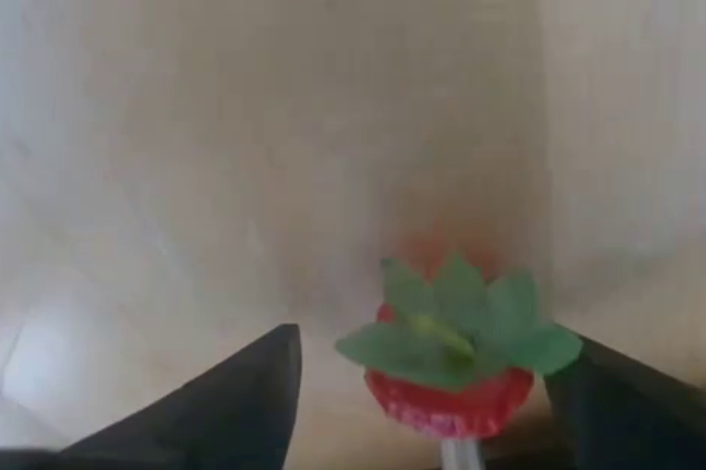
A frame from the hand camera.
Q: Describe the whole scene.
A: Two dark gripper fingers reach in from the bottom of the view, with a red strawberry-like object topped by green leaves between them. Behind it is a blurry beige surface with a faint reddish reflection and a bright patch at the left.
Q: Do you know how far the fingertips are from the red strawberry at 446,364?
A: about 0.7 inches
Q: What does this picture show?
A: A red toy strawberry with green leaves sits between two dark gripper fingers above a pale, slightly shiny surface.
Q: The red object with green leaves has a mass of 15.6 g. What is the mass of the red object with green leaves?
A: Its mass is 15.6 g.
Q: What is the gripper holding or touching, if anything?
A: Possibly the item between its fingers; contact isn't clear
